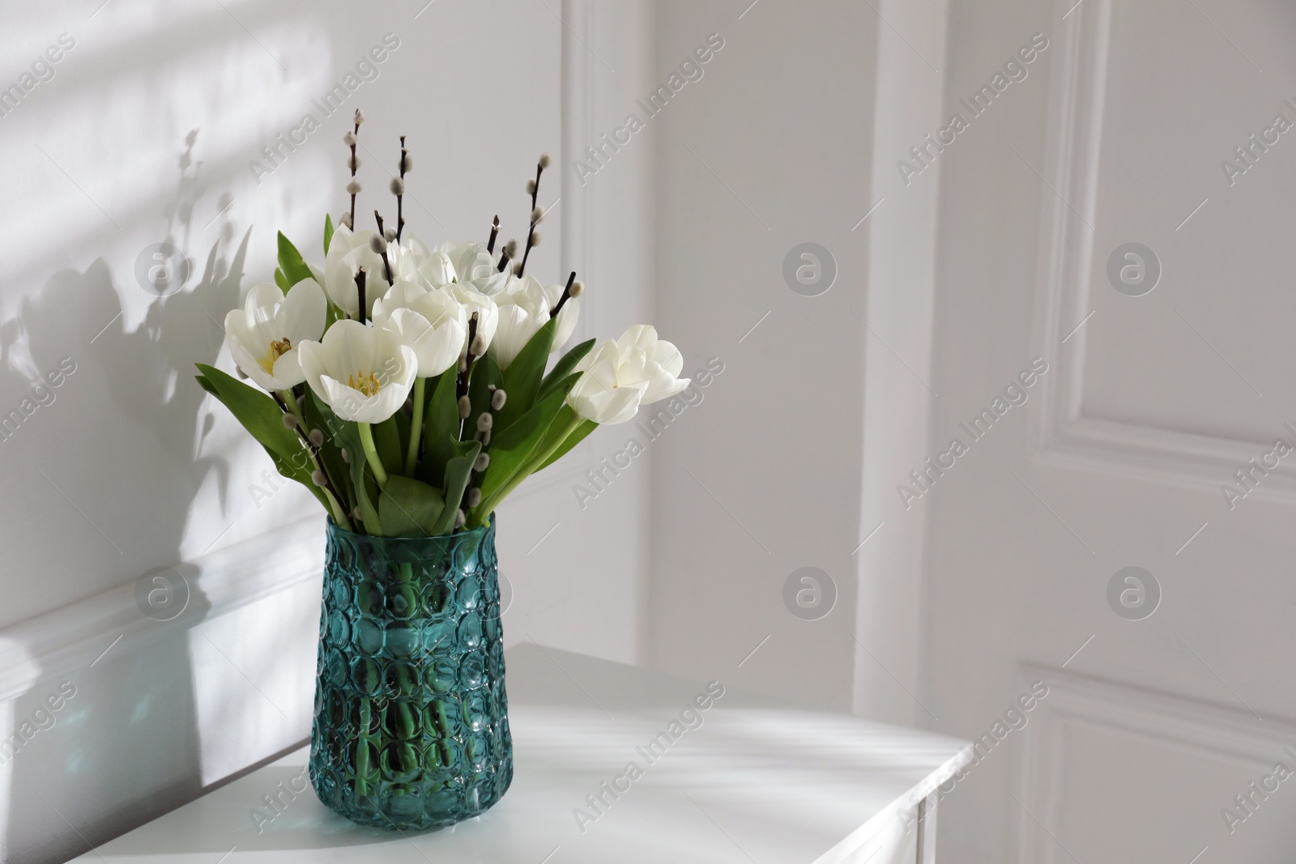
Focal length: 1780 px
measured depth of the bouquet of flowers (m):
1.15
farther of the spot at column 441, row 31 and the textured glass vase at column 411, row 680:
spot at column 441, row 31
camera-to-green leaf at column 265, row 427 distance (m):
1.21
